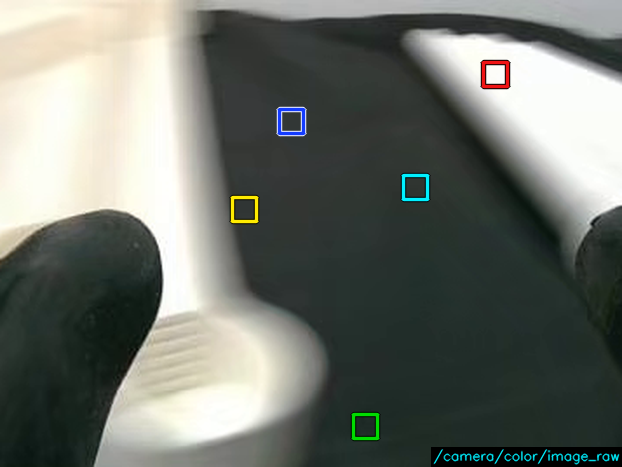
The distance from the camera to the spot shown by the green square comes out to 21 cm.
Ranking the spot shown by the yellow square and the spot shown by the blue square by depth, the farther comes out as the spot shown by the blue square.
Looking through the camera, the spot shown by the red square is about 53 cm away.
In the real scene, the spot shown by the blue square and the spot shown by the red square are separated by 19 cm, point to point.
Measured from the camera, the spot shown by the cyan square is 37 cm away.
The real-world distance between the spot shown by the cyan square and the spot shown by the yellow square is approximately 9 cm.
